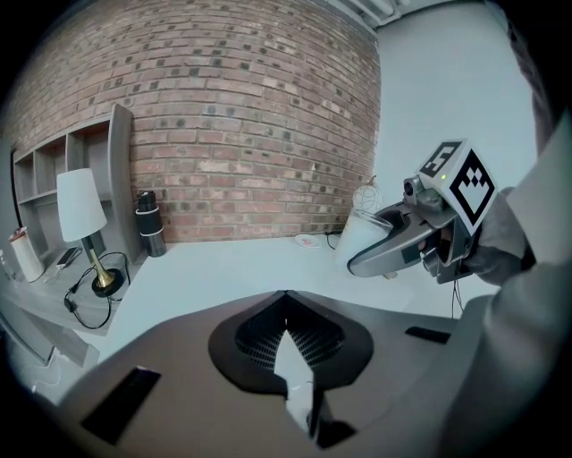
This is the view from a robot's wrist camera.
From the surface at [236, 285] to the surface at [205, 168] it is 464 mm.
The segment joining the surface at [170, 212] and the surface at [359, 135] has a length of 1122 mm.
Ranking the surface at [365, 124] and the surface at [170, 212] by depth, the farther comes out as the surface at [365, 124].
